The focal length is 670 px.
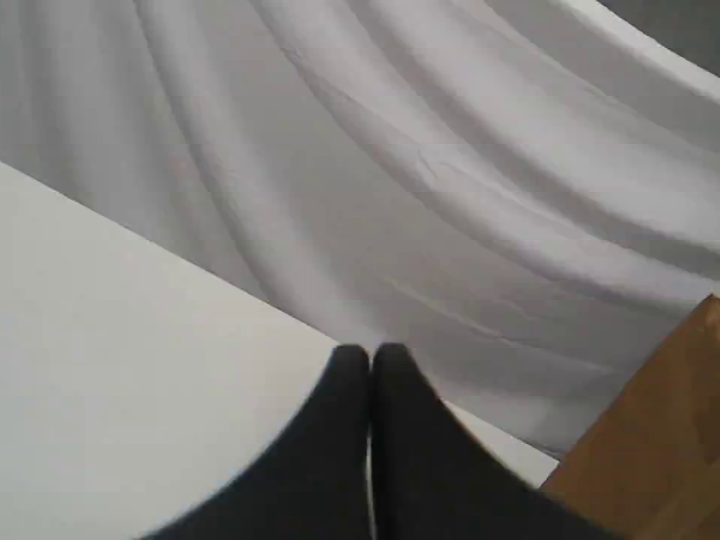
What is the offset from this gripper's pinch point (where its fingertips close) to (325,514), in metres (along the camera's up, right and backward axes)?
(-0.001, -0.006, 0.057)

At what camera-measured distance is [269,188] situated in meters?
1.157

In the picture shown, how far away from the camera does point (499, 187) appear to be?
1.159m

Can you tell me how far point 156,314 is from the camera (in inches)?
22.62

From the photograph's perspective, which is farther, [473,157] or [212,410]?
[473,157]

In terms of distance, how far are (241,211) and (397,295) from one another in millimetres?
331

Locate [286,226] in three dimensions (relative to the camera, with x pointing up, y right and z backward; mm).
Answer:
(76, -130, -1190)

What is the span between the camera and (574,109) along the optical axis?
1129 mm

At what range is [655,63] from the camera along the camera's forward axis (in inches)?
42.21

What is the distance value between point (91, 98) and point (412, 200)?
546 mm

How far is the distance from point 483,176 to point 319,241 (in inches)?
12.23

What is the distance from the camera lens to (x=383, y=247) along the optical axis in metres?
1.209

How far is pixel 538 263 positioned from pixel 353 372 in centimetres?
114.8

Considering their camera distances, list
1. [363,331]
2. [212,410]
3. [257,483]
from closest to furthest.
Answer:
[257,483]
[212,410]
[363,331]

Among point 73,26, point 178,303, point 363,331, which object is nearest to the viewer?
point 178,303

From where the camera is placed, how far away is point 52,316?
50.2cm

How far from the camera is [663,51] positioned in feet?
3.555

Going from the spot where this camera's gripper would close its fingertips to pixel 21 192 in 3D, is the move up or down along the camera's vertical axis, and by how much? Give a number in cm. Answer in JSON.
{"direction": "up", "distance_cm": 9.4}

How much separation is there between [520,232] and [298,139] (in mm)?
418

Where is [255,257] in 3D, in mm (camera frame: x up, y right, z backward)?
(22, -185, -1195)

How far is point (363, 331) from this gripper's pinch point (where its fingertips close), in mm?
1184

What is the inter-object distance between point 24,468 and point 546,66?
0.982m

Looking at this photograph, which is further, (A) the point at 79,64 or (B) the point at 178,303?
(A) the point at 79,64

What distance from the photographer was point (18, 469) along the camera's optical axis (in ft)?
1.255

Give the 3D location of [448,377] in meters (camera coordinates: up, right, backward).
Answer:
(-0.217, 0.180, -1.382)

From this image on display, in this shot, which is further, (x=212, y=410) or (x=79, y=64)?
(x=79, y=64)

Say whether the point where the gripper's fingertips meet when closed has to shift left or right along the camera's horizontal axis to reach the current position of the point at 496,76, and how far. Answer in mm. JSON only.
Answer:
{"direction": "right", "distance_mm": 220}
